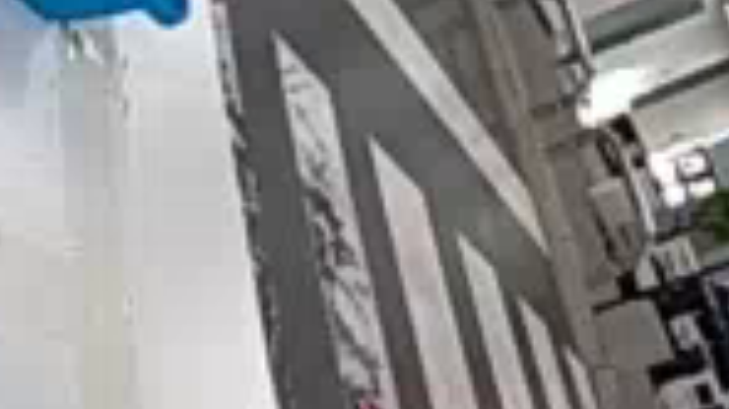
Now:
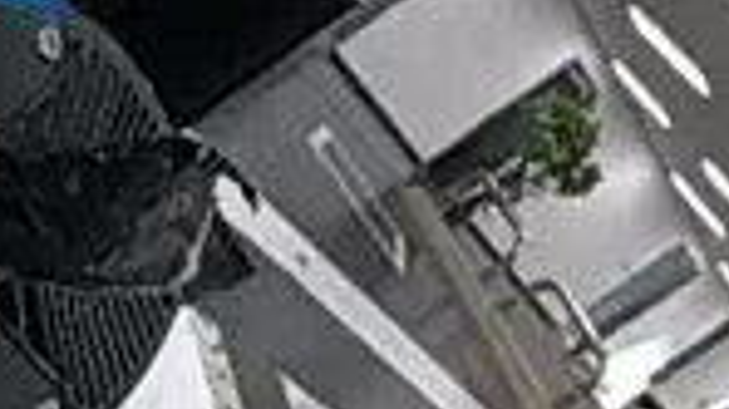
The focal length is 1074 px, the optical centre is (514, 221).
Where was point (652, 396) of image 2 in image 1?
[629, 120]
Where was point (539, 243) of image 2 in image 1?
out of view
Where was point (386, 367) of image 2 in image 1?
[377, 43]
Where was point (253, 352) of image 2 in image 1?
[250, 6]
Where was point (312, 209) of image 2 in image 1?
out of view
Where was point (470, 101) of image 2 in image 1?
out of view
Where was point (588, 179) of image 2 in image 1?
out of view
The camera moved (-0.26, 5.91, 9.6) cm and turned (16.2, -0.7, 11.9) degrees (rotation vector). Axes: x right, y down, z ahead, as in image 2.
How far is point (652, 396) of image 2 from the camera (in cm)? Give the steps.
Match in image 1: (629, 120)
Lens distortion: small
With the camera's turn undone = (629, 120) rotated by (-16.2, 0.7, -11.9) degrees = (652, 401)
Disparity in y = 401 − 396 = 5 px, too small to triangulate
Depth by eye ≈ 795.3 cm
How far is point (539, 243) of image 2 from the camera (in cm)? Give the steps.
Match in image 1: out of view, so can't triangulate
Depth by eye ≈ 814.1 cm
